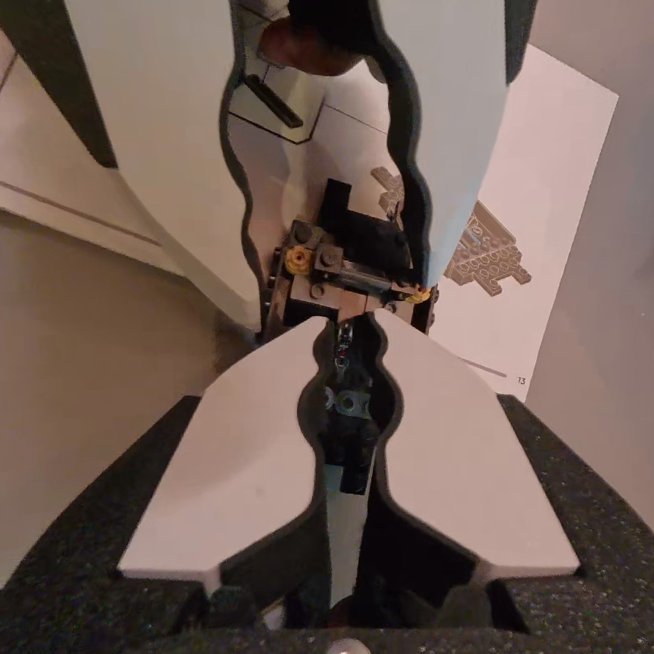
Operator: Tell me the distance from the viewpoint to the model at pixel (341, 263). I need it in mm.
Robot: I'd say 142 mm.
Operator: For this image, determine the depth of the point at (518, 40). I need it in mm.
Robot: 98 mm or so.
Operator: Find which of the point at (385, 421) and the point at (306, 243) lies farther from the camera.
Robot: My answer is the point at (306, 243).
Operator: Given the point at (608, 460) and the point at (421, 340), return the one farther from the camera.
Robot: Looks like the point at (608, 460).
Operator: Find which of the point at (391, 396) and the point at (380, 600) lies farther from the camera.
Robot: the point at (380, 600)
